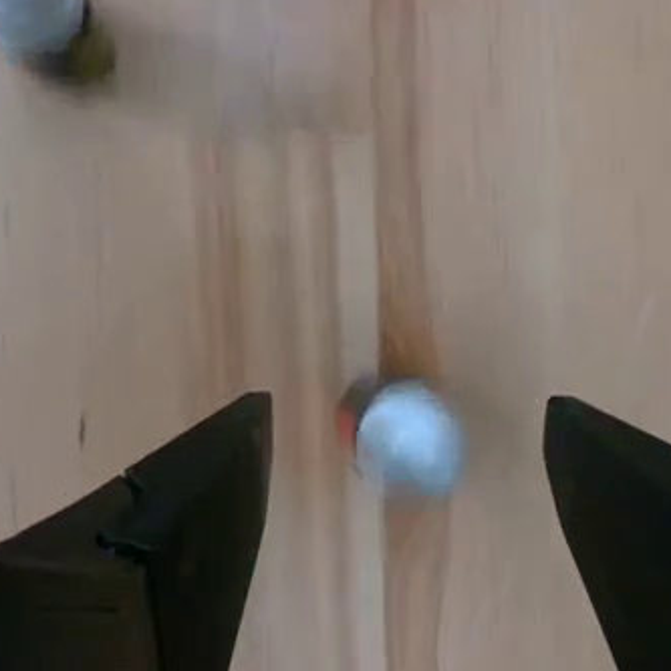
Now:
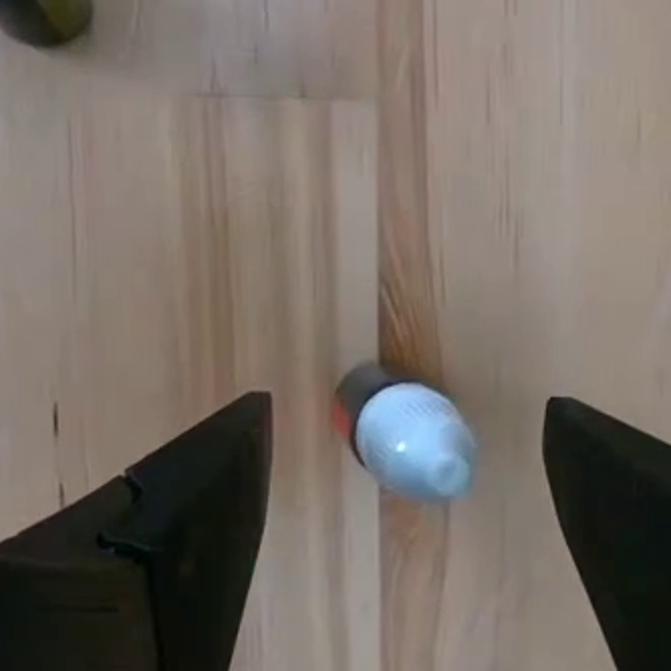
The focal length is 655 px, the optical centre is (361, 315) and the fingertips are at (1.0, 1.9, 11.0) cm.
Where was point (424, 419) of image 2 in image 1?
[421, 426]
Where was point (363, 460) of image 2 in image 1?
[364, 466]
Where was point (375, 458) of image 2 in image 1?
[376, 463]
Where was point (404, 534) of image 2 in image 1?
[405, 539]
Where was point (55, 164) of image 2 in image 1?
[82, 196]
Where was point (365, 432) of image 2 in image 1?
[366, 438]
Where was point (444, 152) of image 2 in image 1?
[436, 177]
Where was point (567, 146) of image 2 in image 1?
[551, 171]
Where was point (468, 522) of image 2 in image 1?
[467, 525]
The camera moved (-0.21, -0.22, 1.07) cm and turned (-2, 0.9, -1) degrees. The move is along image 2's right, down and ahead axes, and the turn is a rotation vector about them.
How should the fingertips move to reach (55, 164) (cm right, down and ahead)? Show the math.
Same point in image 1: (82, 196)
Lens distortion: small
Without the rotation = (82, 196) rotated by (2, -0.9, 1) degrees = (70, 166)
Disparity in x = 70 − 55 = 15 px
Pixels from centre = 70 − 361 = -291 px
Depth = (focal length × move right − pixels from centre × move ahead) / disparity = (655 × (-0.21) − (-291) × 1.07) / 15 = (-137.55 − (-311.37)) / 15 = 173.82 / 15 = 11.6 cm
Right of the camera = (x − centre x) × depth / focal length = (55 − 361) × 11.6 / 655 = -5.4 cm
Down from the camera = (y − centre y) × depth / focal length = (164 − 315) × 11.6 / 655 = -2.7 cm
Offset = (right, down, depth) − fingertips = (-5.4, -2.7, 11.6) − (1.0, 1.9, 11.0) = (-6.4, -4.6, 0.6) cm
If I closed now, would that point be between the fingertips? no
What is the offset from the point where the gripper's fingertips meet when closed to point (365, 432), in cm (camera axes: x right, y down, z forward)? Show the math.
Same point in image 1: (366, 438)
Lens distortion: small, but the shift is too small to rely on once the turn is undone
Depth by eye ≈ 10.9 cm
Right of the camera = (x − centre x) × depth / focal length = (365 − 361) × 10.9 / 655 = 0.1 cm
Down from the camera = (y − centre y) × depth / focal length = (432 − 315) × 10.9 / 655 = 1.9 cm
Offset = (right, down, depth) − fingertips = (0.1, 1.9, 10.9) − (1.0, 1.9, 11.0) = (-0.9, 0.0, -0.1) cm
If I closed now, would that point be between the fingertips? yes
